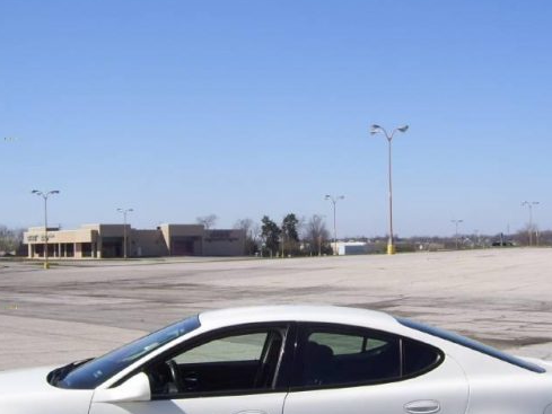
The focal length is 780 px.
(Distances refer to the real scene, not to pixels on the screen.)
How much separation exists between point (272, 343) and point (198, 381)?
76 cm

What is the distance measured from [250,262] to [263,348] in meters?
57.5

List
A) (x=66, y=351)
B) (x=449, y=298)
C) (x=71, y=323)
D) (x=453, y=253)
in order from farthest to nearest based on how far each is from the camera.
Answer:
(x=453, y=253) > (x=449, y=298) > (x=71, y=323) > (x=66, y=351)

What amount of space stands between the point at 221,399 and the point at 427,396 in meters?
1.19

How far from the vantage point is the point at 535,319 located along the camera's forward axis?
1904 centimetres

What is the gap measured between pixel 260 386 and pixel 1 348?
420 inches

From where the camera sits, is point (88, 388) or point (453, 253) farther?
point (453, 253)

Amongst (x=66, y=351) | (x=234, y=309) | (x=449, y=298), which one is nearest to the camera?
(x=234, y=309)

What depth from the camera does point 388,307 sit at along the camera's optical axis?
906 inches

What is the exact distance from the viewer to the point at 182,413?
14.3 feet

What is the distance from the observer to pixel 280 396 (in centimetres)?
445

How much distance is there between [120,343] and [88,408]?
10526 mm

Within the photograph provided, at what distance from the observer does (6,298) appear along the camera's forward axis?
30.7 m

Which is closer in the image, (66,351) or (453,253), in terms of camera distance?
(66,351)

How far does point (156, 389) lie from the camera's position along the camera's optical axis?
4564mm

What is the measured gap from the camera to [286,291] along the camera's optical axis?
104 feet

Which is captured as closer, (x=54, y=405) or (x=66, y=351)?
(x=54, y=405)

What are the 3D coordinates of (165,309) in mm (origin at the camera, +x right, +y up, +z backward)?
(-3334, -3103, -23127)

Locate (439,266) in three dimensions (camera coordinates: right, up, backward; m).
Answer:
(8.60, -3.19, -41.37)

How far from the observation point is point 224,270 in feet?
166

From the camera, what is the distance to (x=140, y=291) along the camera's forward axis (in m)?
33.2

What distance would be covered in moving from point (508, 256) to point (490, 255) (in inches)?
118

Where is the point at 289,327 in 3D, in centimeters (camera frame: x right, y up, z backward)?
(8, -74, -473)
